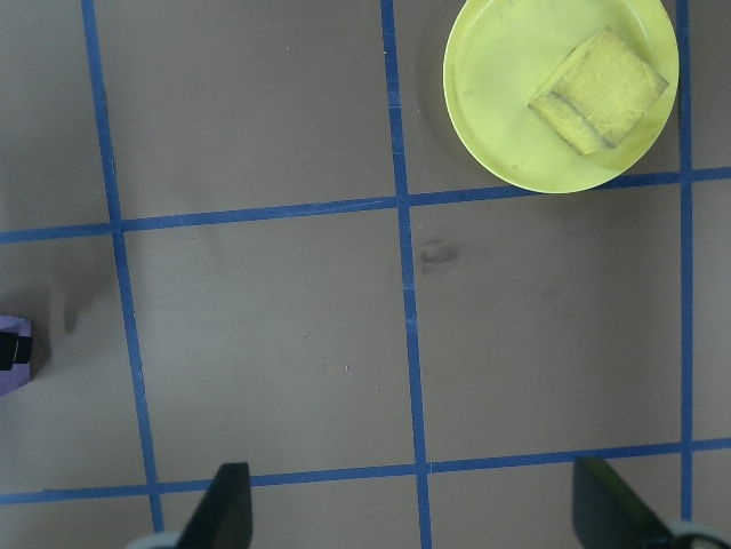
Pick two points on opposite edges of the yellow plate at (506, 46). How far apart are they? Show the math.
Physical span ~ 17.7 cm
Opposite edges: (446, 96), (674, 96)
Span in the image = 674 - 446 = 228 px
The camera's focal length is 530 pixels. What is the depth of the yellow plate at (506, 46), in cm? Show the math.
Depth = focal length * physical span / span in the image = 530 * 17.7 / 228 = 41.1 cm
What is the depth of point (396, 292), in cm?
45.1
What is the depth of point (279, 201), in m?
0.44
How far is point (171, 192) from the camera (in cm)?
44.0
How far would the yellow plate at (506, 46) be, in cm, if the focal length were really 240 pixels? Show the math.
Depth = focal length * physical span / span in the image = 240 * 17.7 / 228 = 18.6 cm
